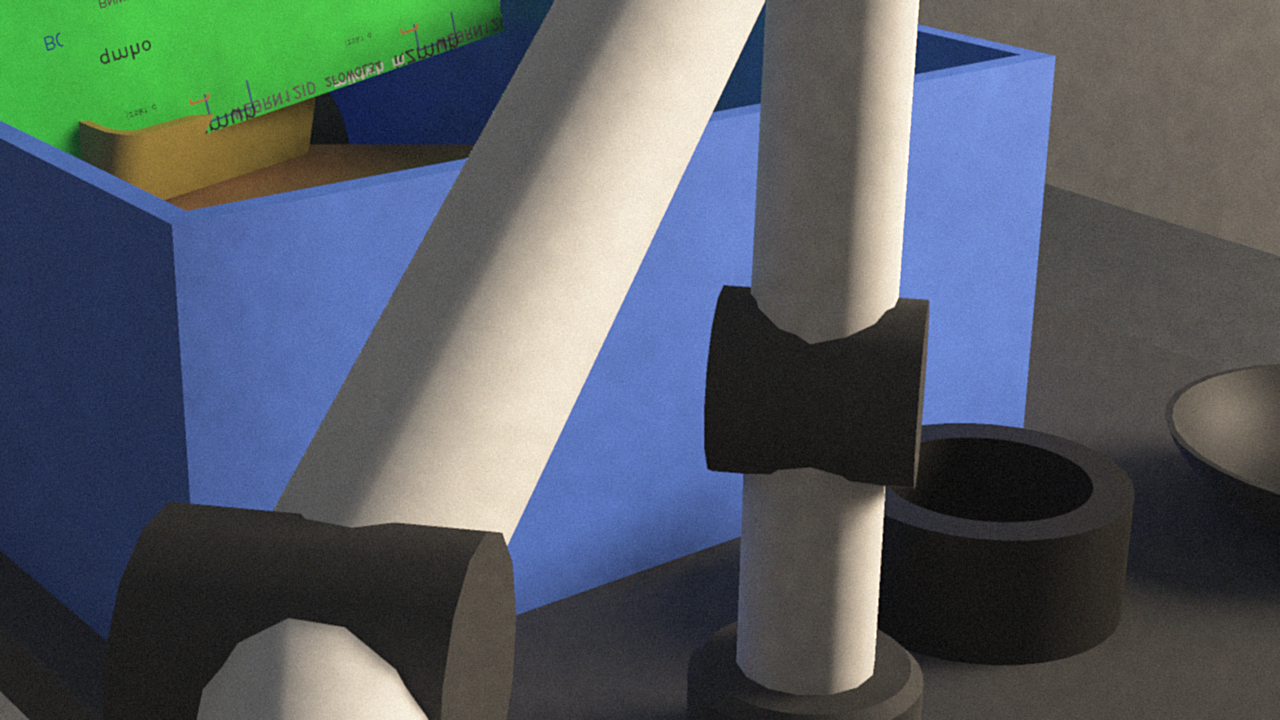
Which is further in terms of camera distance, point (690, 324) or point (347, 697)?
point (690, 324)

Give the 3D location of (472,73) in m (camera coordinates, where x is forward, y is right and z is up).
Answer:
(1.174, -0.094, 0.161)

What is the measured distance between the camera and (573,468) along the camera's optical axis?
75.2 centimetres

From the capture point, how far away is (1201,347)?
10.965 ft

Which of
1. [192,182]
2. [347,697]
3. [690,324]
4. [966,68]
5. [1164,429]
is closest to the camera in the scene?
[347,697]

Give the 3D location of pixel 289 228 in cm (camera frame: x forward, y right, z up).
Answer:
(64.7, -10.9, 4.1)

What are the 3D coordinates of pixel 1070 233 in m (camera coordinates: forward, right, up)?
(3.914, 0.807, 0.237)

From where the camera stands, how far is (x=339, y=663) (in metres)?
0.350

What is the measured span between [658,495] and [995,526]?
5.23 inches

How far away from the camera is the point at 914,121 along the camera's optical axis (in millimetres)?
815

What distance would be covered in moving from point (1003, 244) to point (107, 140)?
404 millimetres

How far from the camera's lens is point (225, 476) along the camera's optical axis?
2.159ft

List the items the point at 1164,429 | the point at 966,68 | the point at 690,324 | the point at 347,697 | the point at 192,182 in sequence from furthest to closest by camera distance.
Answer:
the point at 192,182
the point at 1164,429
the point at 966,68
the point at 690,324
the point at 347,697

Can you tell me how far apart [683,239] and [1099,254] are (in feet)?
10.341

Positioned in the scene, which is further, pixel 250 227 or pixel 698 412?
pixel 698 412

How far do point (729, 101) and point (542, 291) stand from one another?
1.992 ft

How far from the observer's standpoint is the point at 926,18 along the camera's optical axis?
4418 millimetres

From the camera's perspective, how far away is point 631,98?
0.443m

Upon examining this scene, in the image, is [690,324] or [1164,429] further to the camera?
[1164,429]

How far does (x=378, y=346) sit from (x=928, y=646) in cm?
36.9

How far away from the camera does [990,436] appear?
2.604 ft

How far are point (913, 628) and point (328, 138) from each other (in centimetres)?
54.2

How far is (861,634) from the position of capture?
2.079 ft
